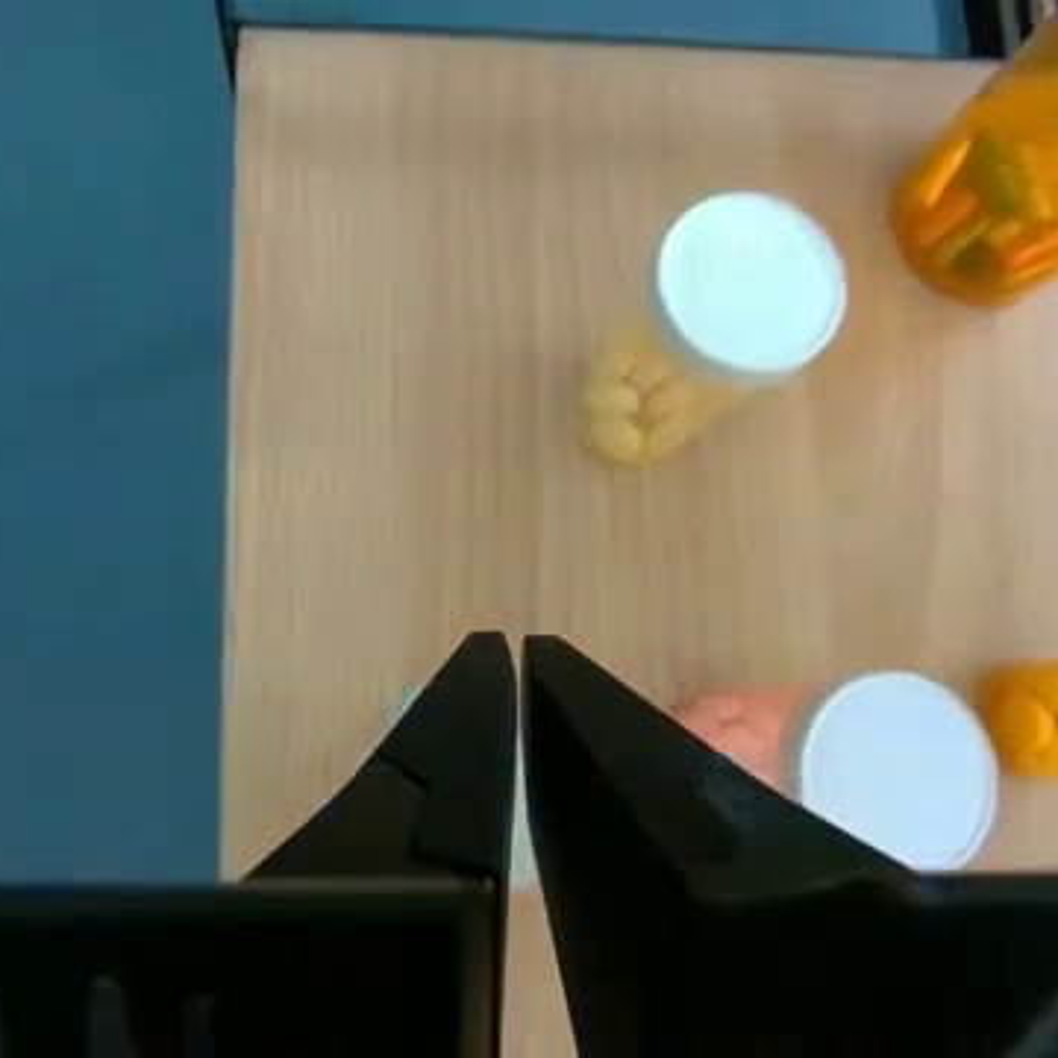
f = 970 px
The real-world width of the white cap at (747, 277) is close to 2.7 centimetres.
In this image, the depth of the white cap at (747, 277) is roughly 13.2 centimetres.
